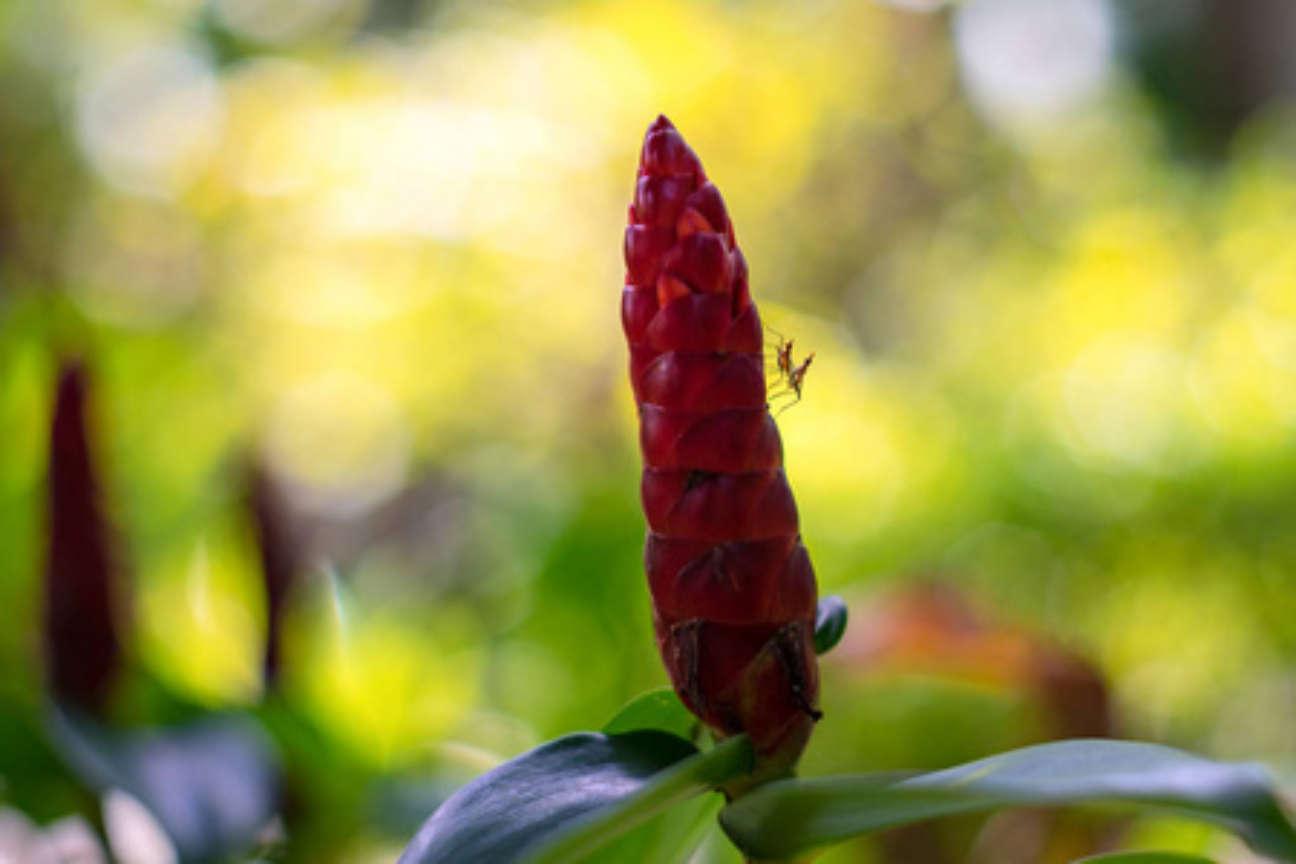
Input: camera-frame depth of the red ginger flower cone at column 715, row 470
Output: Around 31.3 cm.
